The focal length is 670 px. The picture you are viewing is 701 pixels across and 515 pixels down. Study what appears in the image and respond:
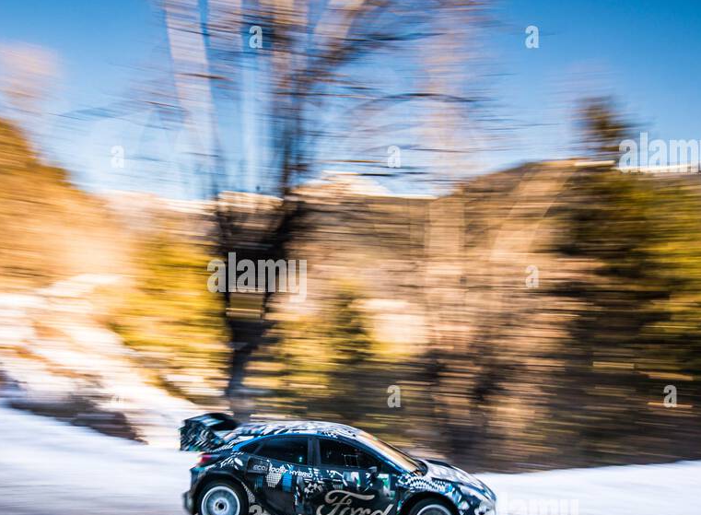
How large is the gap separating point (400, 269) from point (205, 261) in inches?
139

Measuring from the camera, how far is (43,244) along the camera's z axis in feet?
39.8

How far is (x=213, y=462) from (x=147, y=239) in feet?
19.6

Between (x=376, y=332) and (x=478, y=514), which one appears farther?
(x=376, y=332)

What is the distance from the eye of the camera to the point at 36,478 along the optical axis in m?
8.25

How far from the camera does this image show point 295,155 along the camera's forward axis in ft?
36.2

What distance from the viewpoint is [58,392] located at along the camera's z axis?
464 inches

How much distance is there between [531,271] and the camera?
1294 cm

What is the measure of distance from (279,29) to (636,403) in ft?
30.8

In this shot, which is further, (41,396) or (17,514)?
(41,396)

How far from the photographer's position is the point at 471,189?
12511mm

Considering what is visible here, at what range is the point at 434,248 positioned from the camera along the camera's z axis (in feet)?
40.7

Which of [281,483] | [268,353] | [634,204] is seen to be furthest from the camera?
[634,204]

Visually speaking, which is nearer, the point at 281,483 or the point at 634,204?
the point at 281,483

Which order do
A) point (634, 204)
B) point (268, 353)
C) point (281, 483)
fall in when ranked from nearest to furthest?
1. point (281, 483)
2. point (268, 353)
3. point (634, 204)

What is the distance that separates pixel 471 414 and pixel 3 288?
30.1 ft

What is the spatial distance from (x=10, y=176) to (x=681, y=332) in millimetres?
13148

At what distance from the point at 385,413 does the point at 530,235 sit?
4295 millimetres

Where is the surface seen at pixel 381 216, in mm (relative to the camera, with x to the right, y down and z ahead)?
(504, -695, 11864)

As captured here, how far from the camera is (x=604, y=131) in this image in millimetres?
13829

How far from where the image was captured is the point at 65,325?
1196cm

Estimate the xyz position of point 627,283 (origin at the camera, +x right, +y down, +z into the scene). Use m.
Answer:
(5.24, 0.55, 13.67)

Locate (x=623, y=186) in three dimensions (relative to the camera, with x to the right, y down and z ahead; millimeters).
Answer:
(5129, -1299, 13804)
